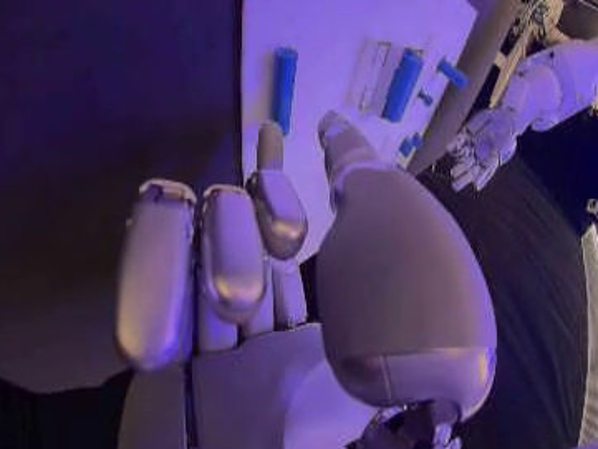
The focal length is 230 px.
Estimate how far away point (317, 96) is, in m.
0.18
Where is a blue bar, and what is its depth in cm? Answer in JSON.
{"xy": [409, 70], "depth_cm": 19.1}
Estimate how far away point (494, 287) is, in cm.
90.0
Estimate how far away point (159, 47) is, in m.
0.09
